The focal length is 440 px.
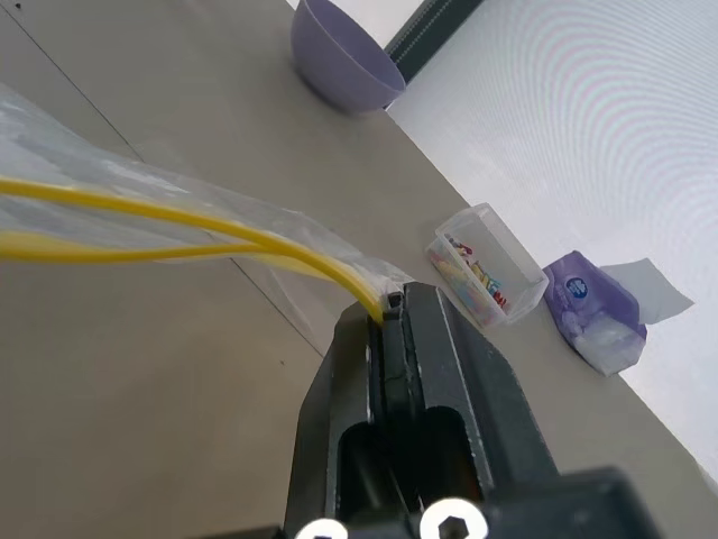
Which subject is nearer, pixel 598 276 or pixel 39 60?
pixel 39 60

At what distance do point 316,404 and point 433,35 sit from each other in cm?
84.5

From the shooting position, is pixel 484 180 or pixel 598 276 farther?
pixel 484 180

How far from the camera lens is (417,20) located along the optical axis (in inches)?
30.81

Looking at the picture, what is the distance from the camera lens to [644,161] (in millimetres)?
723

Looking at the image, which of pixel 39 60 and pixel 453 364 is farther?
pixel 39 60

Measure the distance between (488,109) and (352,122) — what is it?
415 millimetres

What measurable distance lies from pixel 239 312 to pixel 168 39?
23.2cm

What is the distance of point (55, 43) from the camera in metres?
0.23

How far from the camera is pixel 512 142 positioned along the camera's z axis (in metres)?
0.79

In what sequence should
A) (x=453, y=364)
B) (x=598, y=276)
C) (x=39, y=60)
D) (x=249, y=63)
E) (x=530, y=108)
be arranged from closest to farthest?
(x=453, y=364) → (x=39, y=60) → (x=249, y=63) → (x=598, y=276) → (x=530, y=108)

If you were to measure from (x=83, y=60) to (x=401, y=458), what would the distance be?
274 mm

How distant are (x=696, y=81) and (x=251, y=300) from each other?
0.79 m

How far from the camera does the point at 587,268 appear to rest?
567 mm

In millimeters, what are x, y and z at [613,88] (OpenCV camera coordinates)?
(415, -288, 713)

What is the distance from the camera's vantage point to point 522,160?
0.79 metres

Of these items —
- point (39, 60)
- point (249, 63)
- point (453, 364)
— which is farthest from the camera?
point (249, 63)

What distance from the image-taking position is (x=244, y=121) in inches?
12.78

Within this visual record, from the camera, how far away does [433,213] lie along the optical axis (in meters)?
0.48

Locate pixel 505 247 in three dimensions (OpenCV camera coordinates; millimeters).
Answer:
(163, -21, 484)

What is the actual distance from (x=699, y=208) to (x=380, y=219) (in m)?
0.62

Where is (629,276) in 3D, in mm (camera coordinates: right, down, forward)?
(355, 13, 573)

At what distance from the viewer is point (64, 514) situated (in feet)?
0.38
